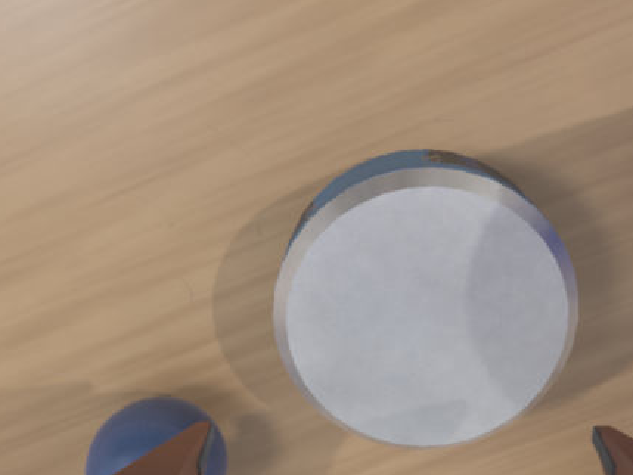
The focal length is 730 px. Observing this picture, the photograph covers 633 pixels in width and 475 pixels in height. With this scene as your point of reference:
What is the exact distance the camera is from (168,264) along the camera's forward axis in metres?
0.235

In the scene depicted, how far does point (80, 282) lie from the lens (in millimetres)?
239

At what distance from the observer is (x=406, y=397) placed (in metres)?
0.205

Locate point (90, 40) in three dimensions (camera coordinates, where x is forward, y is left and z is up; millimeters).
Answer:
(216, 64, 56)

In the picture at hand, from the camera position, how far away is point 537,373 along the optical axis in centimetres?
20.0

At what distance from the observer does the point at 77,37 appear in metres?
0.216

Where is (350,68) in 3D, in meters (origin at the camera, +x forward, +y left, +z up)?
(0.213, -0.010, 0.049)

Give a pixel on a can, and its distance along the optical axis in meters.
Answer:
(424, 301), 0.196 meters

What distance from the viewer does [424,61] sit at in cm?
21.1

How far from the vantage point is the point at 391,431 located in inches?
8.21

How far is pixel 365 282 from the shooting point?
19.6 centimetres

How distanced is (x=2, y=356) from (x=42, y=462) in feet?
0.135
